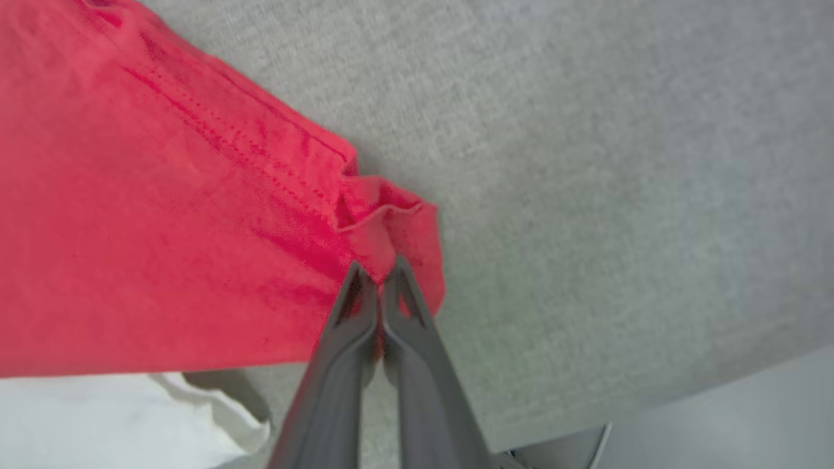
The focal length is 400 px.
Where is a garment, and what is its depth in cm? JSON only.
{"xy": [114, 220], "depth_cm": 14.1}
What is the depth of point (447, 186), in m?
0.127
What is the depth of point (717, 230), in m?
0.113
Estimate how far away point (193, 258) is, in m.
0.136
